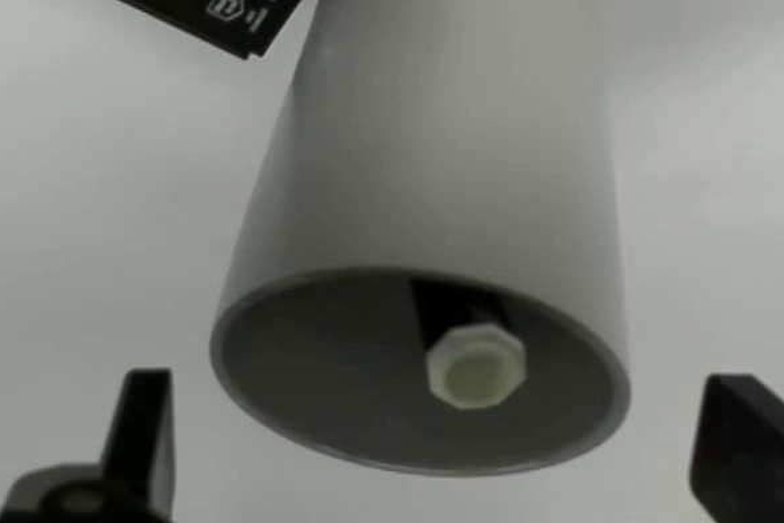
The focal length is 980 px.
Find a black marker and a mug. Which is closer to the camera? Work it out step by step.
Black marker: at (475, 358), depth ≈ 16.1 cm
Mug: at (466, 102), depth ≈ 18.7 cm
Compare the depths: 16.1 < 18.7
Closer: black marker
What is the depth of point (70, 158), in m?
0.362
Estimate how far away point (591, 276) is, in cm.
17.6
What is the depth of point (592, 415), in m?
0.196
